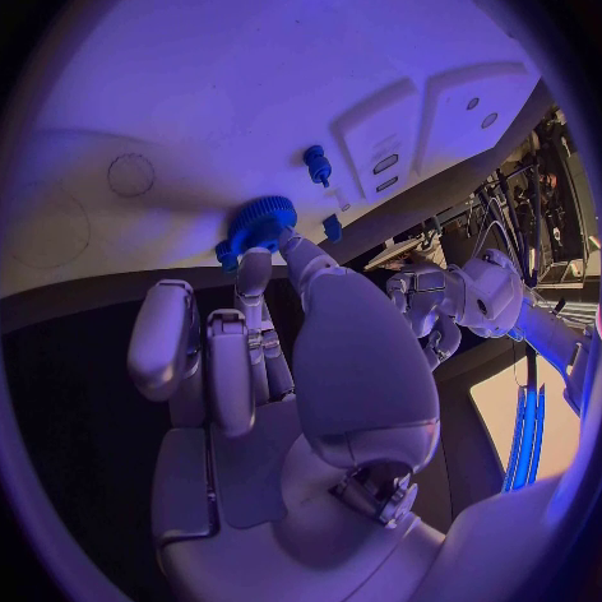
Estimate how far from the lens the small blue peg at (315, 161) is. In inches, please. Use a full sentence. The estimated depth of the small blue peg at (315, 161) from the camera is 3.5 inches.
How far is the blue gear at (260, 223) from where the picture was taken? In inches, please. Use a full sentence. The estimated depth of the blue gear at (260, 223) from the camera is 4.7 inches.
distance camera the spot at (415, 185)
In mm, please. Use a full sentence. The z-distance from the camera to the spot at (415, 185) is 188 millimeters.
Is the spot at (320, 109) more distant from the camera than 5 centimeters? Yes
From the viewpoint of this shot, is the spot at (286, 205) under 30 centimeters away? Yes
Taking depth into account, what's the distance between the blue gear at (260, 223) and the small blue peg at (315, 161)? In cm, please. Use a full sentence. The small blue peg at (315, 161) lies at a distance from the blue gear at (260, 223) of about 5.3 centimeters.
